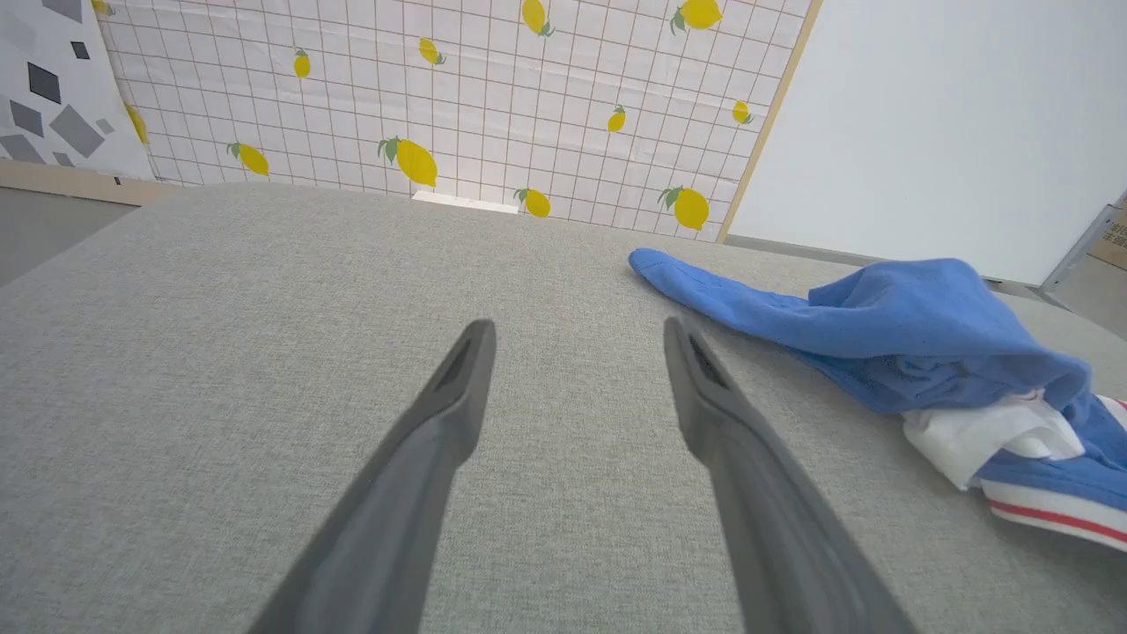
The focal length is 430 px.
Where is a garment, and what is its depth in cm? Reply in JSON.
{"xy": [880, 327], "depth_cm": 22.8}
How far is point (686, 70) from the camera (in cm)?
71.1
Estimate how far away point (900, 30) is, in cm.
74.7
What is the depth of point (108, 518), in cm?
15.4
